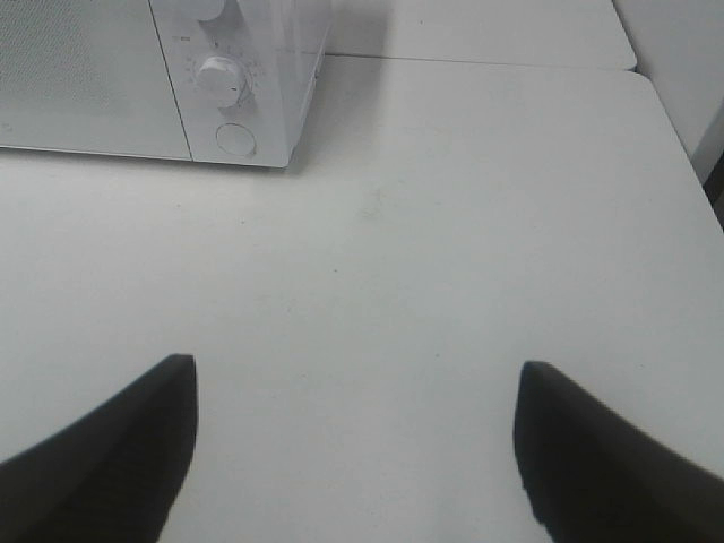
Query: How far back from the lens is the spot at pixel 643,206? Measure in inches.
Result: 20.3 inches.
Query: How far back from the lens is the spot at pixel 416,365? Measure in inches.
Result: 15.7 inches.
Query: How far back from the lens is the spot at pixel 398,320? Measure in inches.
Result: 16.8 inches.
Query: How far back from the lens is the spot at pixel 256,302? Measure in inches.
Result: 17.2 inches.
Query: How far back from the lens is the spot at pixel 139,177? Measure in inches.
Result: 21.2 inches.
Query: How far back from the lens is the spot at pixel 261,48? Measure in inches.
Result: 17.5 inches.
